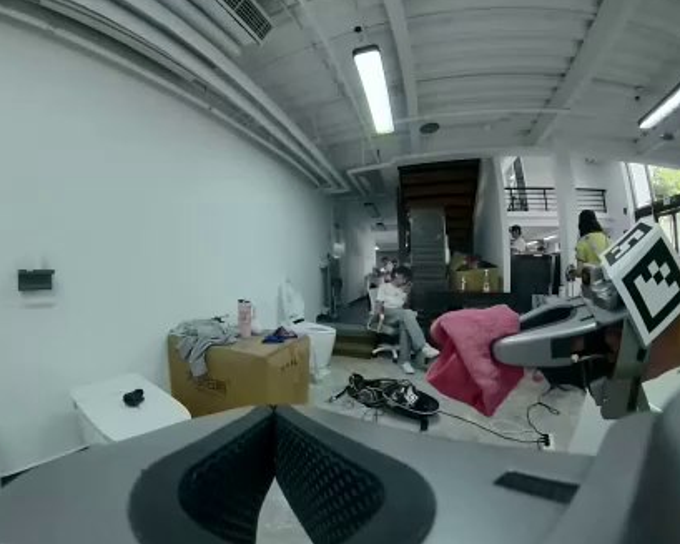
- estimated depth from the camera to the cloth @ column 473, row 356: 25.8 cm
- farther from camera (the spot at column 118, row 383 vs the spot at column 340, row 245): the spot at column 340, row 245
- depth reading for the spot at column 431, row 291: 338.1 cm
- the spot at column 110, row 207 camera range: 101.7 cm
